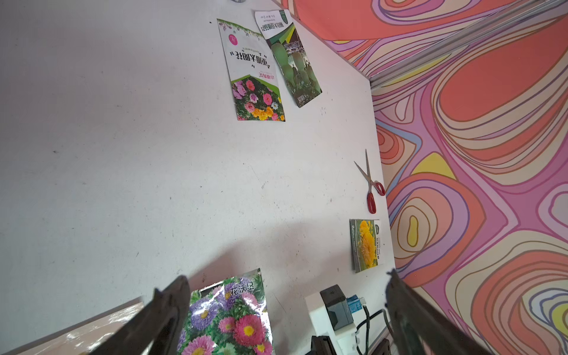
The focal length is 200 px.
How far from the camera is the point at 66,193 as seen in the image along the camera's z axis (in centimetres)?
17.0

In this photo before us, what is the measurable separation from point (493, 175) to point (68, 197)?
823 mm

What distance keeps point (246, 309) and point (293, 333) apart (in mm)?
133

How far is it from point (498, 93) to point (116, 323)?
0.87 meters

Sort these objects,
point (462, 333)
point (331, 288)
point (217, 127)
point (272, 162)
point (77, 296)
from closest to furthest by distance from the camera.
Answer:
1. point (462, 333)
2. point (77, 296)
3. point (331, 288)
4. point (217, 127)
5. point (272, 162)

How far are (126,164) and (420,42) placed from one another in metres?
0.80

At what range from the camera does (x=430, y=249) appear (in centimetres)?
62.3

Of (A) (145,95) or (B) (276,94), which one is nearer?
(A) (145,95)

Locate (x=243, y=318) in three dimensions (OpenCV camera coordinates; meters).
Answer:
(-0.048, 0.156, 0.230)

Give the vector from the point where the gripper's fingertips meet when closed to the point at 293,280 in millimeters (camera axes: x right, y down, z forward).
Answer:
(13, 113, 233)

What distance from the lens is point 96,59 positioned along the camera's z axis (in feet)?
0.64

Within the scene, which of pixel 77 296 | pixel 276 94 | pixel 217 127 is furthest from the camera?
pixel 276 94

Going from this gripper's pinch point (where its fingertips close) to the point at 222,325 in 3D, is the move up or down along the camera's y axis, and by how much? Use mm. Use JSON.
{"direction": "down", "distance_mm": 110}

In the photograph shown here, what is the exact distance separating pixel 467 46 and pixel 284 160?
0.67m

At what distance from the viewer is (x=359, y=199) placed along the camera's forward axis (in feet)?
1.73

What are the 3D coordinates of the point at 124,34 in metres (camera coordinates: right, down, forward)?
(-0.174, -0.142, 0.215)

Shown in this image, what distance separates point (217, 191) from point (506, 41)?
80.4 cm

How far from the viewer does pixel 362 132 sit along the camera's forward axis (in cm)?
60.0

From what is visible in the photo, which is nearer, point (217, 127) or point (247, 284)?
point (247, 284)

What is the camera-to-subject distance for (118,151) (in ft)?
0.65

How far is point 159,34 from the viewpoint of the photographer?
0.24 m

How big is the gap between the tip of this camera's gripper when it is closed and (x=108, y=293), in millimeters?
186

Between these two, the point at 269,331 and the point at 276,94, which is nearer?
the point at 269,331

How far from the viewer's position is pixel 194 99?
10.21 inches

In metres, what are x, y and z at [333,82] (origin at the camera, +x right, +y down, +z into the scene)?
(0.128, -0.229, 0.524)

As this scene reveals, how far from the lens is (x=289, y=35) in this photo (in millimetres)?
416

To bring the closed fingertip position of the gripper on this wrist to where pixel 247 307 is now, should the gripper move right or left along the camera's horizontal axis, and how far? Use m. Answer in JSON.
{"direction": "left", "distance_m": 0.044}
